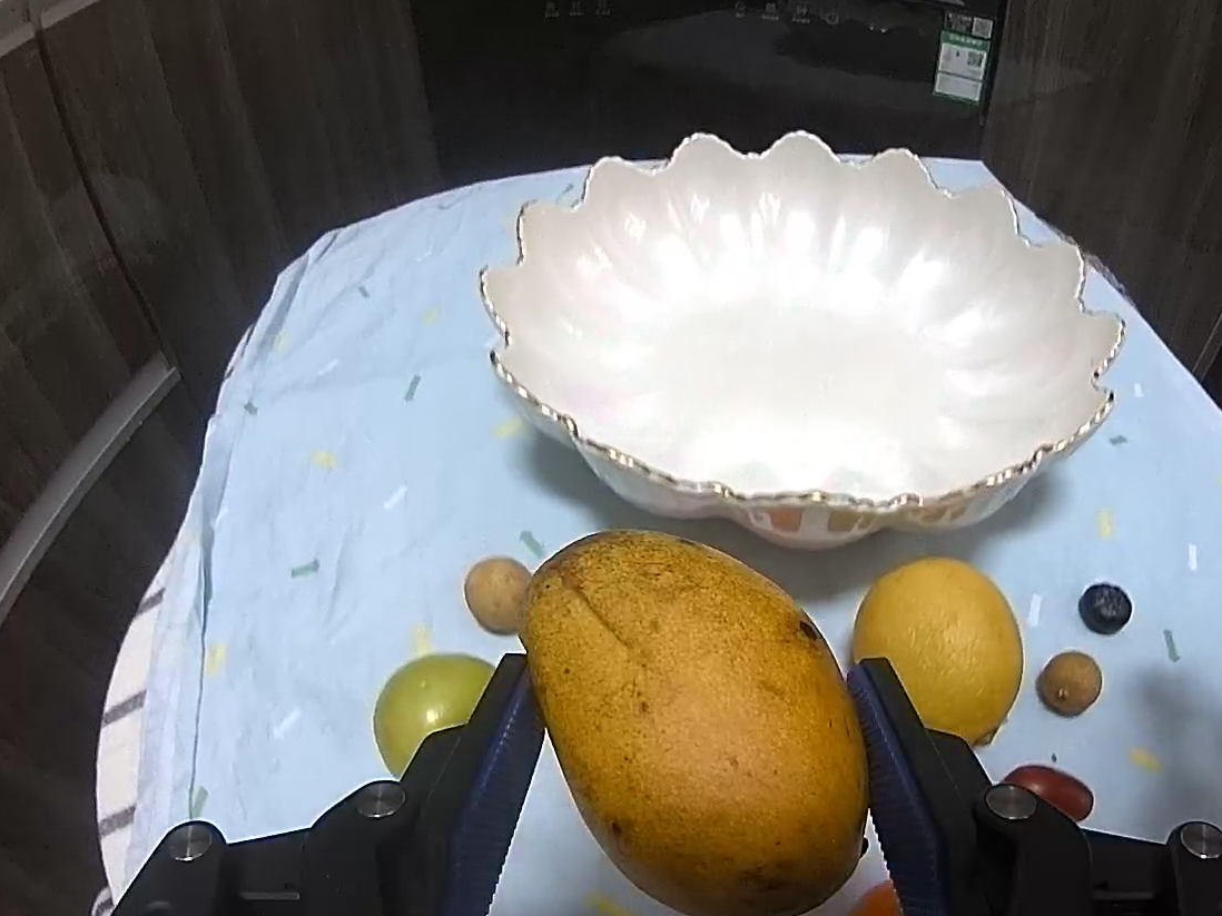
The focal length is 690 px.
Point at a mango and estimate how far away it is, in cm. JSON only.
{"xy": [699, 711], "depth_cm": 9.3}
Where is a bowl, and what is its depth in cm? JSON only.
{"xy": [804, 344], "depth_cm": 33.7}
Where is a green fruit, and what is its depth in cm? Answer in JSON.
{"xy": [426, 696], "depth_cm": 17.9}
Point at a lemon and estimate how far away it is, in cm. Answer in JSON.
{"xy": [939, 621], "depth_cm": 18.7}
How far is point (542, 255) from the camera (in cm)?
31.1
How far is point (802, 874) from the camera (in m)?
0.085
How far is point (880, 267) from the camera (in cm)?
36.4
